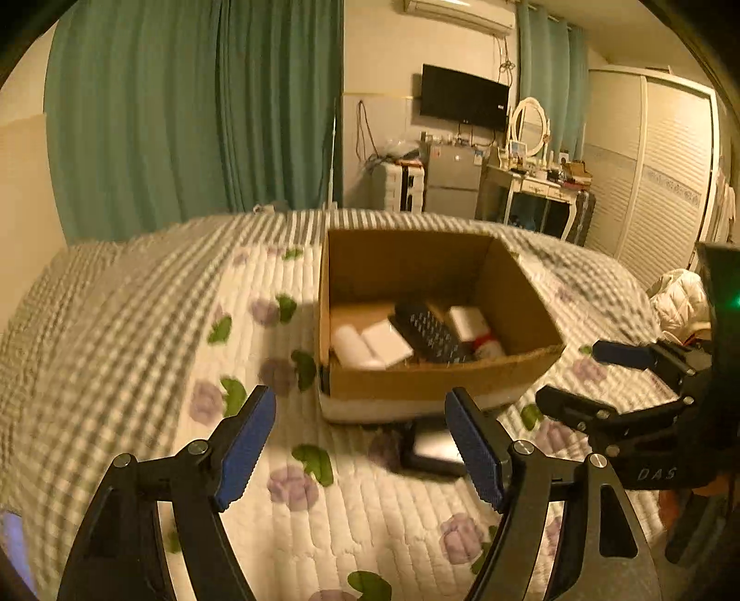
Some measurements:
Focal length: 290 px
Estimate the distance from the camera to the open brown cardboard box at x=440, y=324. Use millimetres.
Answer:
328
